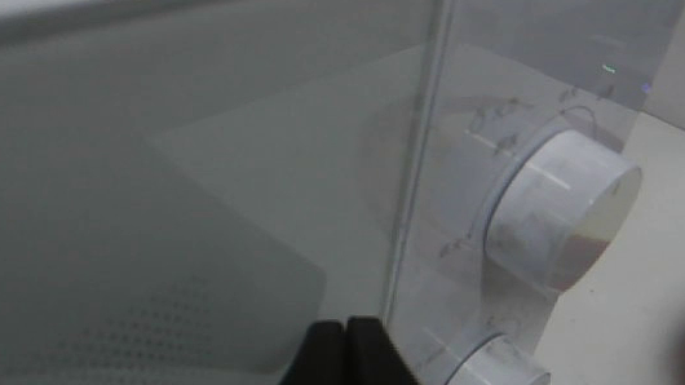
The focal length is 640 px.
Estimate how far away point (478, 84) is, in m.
0.120
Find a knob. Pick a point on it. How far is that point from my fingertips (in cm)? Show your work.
Where the fingertips would meet: at (334, 359), depth ≈ 12.1 cm
Knob: at (565, 203), depth ≈ 13.8 cm
Forward = object depth − fingertip depth = 13.8 − 12.1 = 1.7 cm
Right of the fingertips ≈ 5.0 cm
Down from the fingertips ≈ -2.9 cm
Distance = √(forward² + right² + down²) = √(1.7² + 5.0² + (-2.9)²) = 6.0 cm
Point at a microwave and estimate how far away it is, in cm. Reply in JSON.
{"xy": [221, 132], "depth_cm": 8.3}
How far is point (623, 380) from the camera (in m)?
0.363
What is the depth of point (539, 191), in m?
0.141
